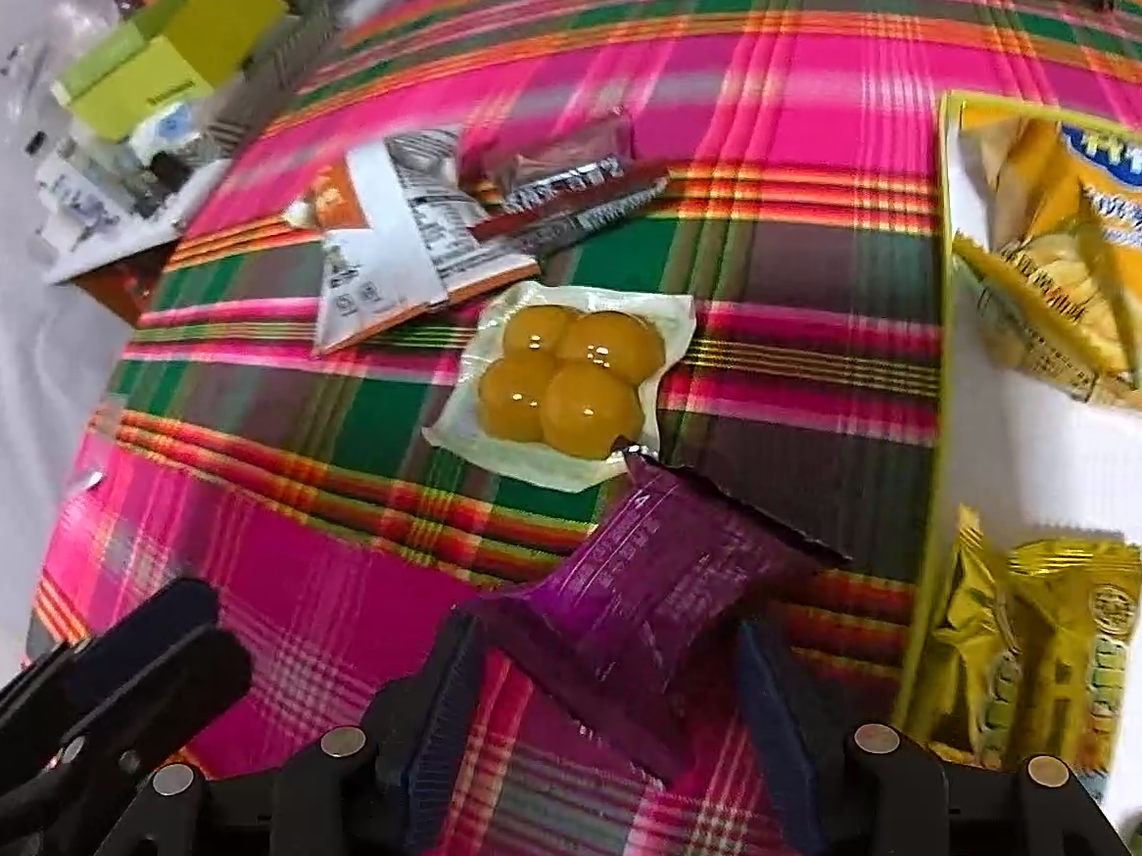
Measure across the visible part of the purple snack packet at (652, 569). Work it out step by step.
True span ≈ 5.8 cm
Endpoints: (563, 705), (709, 484)
Span in the image = √((709 - 563)² + (705 - 484)²) = 265 px
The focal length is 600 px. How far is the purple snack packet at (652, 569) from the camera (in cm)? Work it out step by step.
Depth = focal length · true span / span in the image = 600 · 5.8 / 265 = 13.1 cm
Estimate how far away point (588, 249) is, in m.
0.207
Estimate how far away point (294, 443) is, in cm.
22.0
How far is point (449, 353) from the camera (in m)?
0.209
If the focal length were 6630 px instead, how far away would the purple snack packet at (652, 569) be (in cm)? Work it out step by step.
Depth = focal length · true span / span in the image = 6630 · 5.8 / 265 = 145.1 cm
